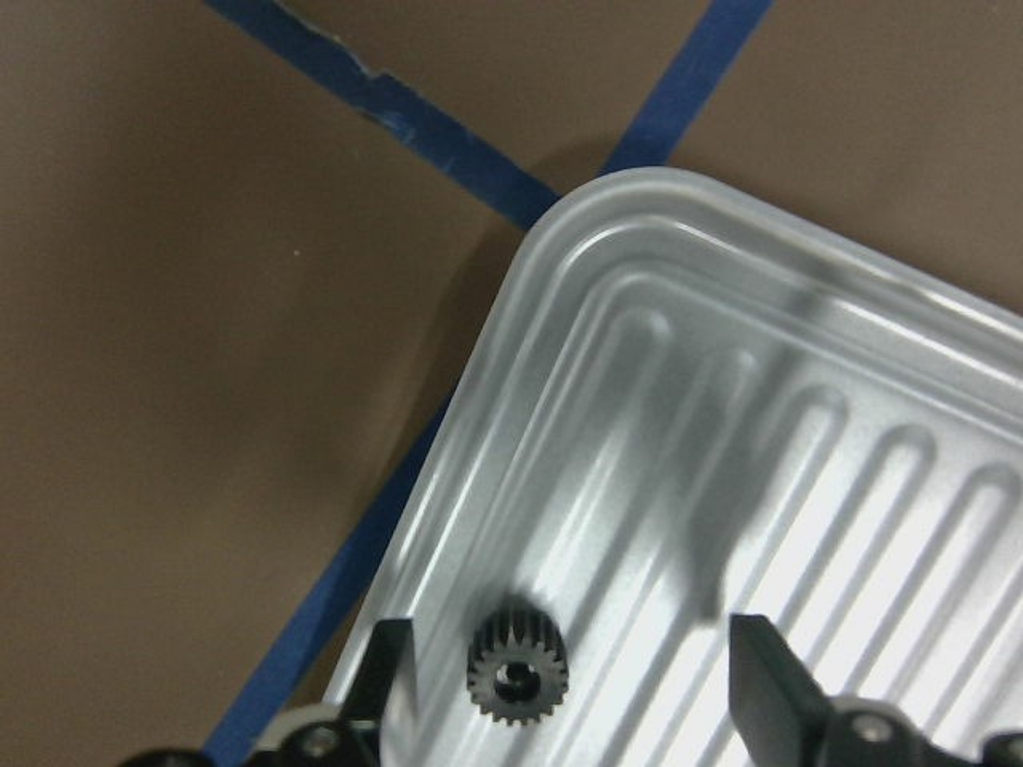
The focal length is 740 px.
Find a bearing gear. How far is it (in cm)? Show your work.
Position in the image: (517, 651)
Endpoints: (469, 664), (566, 664)
Apparent size = 566 - 469 = 97 px
Physical size ≈ 2.0 cm
Distance from the camera = focal length * physical size / apparent size = 740 * 2.0 / 97 = 15.3 cm
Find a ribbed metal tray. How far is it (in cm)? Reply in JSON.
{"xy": [723, 411], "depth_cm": 15.5}
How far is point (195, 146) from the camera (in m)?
0.153
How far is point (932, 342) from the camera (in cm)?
14.9
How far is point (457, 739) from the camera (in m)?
0.171
